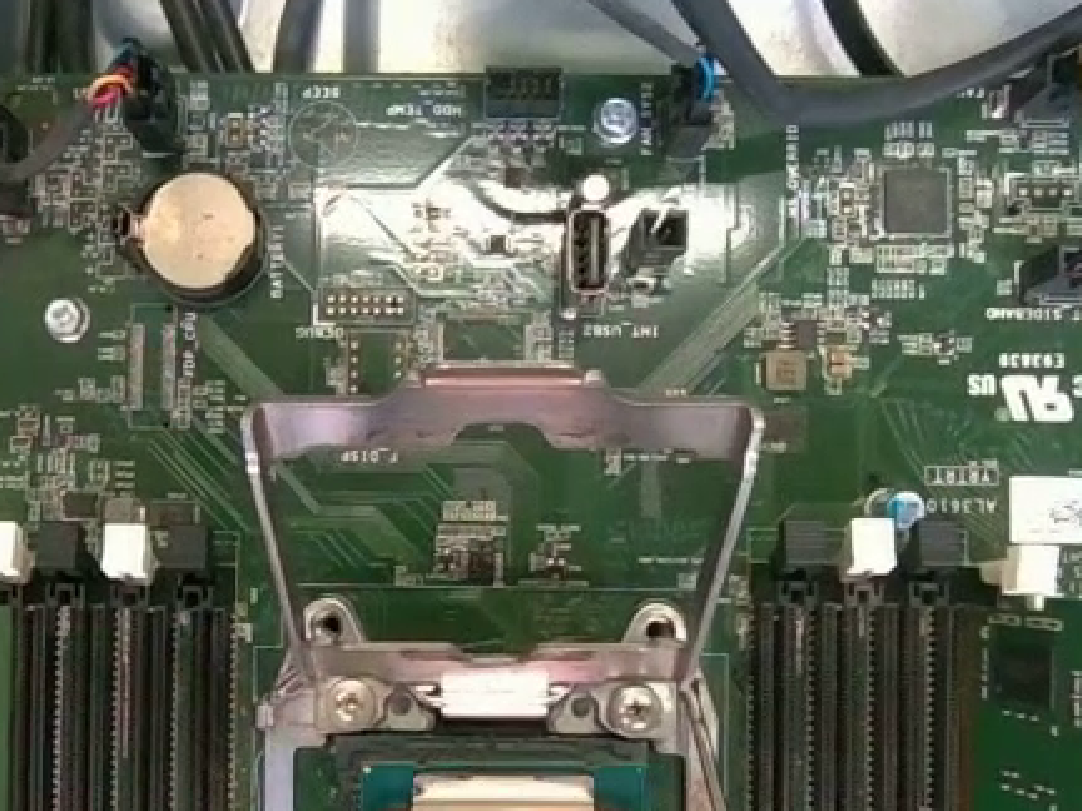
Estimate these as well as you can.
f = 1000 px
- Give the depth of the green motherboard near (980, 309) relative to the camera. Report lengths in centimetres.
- 16.9 cm
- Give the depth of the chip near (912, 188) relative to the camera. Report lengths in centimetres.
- 16.9 cm
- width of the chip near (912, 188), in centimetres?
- 1.1 cm
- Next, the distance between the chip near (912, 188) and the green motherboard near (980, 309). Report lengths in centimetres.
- 2.4 cm
